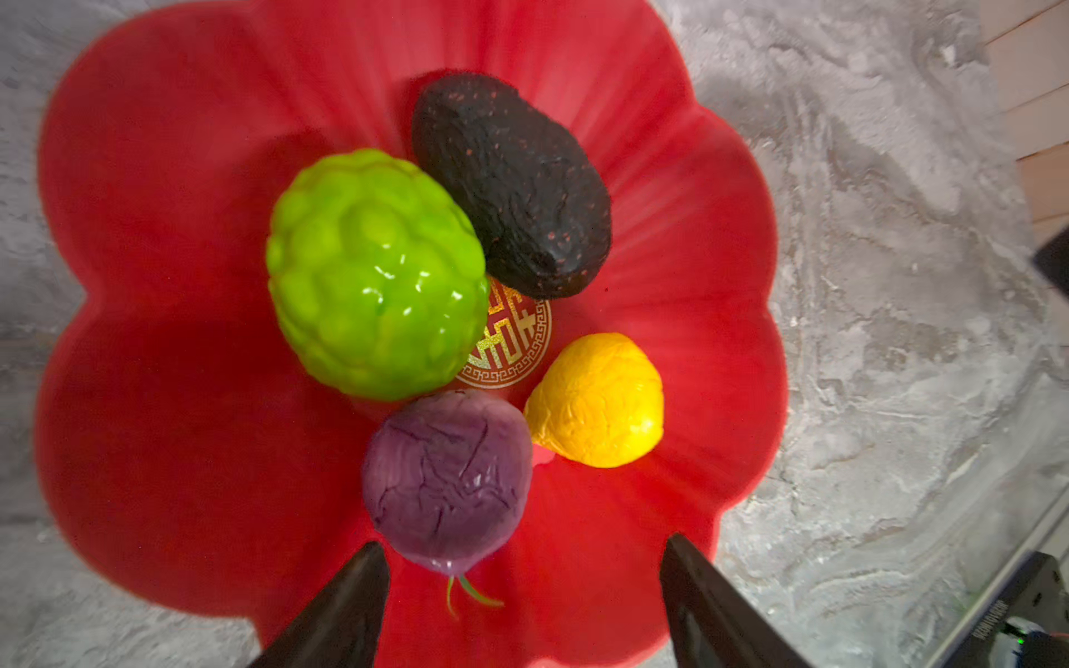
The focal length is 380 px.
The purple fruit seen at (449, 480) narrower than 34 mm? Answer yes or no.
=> No
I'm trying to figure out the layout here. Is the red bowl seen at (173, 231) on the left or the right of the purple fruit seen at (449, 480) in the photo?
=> left
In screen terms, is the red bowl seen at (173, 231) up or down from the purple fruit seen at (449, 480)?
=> up
